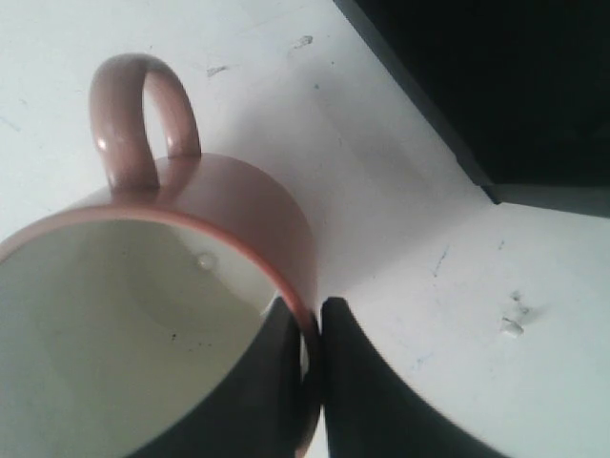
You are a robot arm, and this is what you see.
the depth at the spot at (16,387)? 11.8 centimetres from the camera.
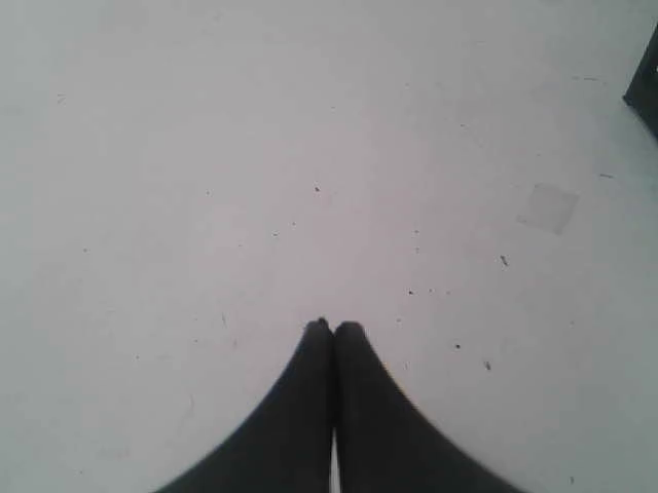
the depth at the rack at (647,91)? 39.9 centimetres from the camera.
